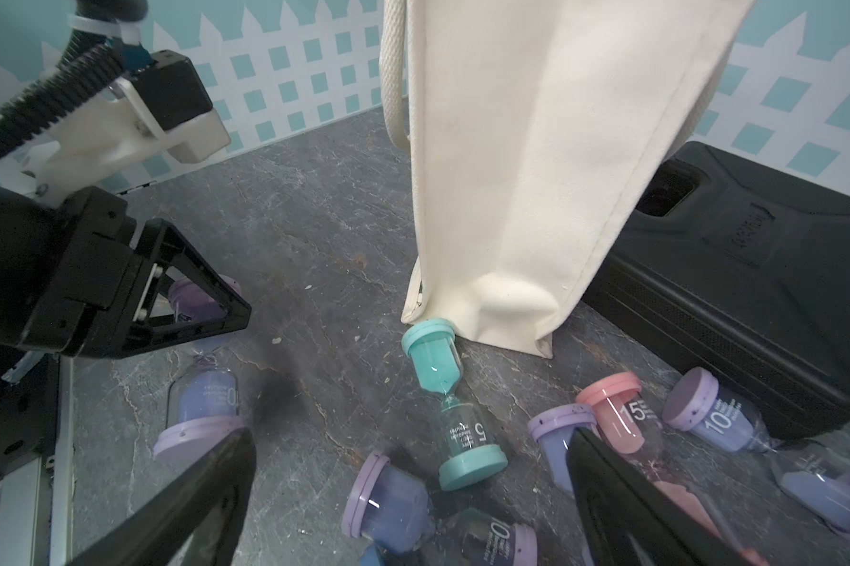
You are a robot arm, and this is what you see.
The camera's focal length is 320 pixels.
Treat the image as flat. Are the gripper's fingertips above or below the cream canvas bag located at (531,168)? below
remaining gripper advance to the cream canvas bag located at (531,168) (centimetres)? 12.6 cm
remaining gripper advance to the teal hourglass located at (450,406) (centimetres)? 9.6 cm
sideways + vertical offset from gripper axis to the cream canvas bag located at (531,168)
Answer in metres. 0.067 m to the right, 0.056 m up
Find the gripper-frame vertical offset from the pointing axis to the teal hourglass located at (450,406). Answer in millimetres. 88 mm down
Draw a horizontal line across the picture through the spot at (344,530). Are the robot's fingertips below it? no
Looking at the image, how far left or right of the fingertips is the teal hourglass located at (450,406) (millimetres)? 25 mm to the right
